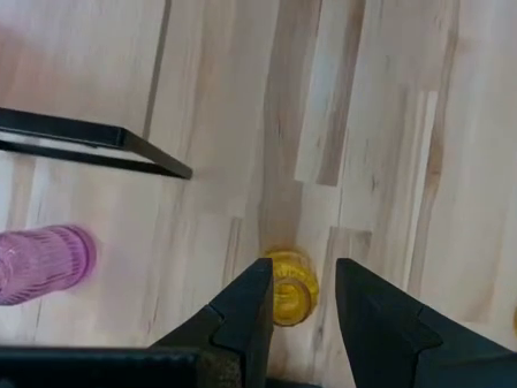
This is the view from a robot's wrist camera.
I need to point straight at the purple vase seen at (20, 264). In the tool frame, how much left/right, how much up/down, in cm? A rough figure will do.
21 cm to the left and 8 cm down
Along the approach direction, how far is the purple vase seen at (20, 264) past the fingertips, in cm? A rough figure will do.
about 16 cm
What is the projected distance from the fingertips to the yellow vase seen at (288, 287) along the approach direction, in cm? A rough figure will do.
about 15 cm
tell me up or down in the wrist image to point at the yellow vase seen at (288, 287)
down
